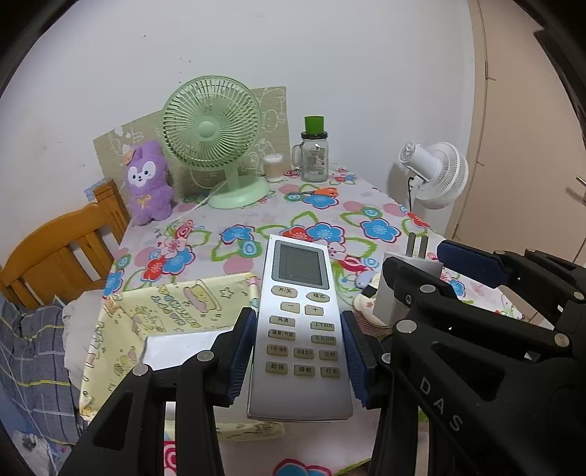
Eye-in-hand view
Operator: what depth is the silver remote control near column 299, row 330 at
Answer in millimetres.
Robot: That's 103 mm.
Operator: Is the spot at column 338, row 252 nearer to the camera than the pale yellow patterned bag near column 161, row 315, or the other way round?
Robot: The pale yellow patterned bag near column 161, row 315, it seems.
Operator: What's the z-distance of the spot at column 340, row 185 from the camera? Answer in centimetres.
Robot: Roughly 59.2 cm.
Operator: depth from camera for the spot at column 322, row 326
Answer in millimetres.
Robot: About 108 mm from the camera.
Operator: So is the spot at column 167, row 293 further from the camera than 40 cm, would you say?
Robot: No.
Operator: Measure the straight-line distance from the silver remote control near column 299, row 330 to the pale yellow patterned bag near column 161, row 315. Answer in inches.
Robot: I'd say 8.5 in.
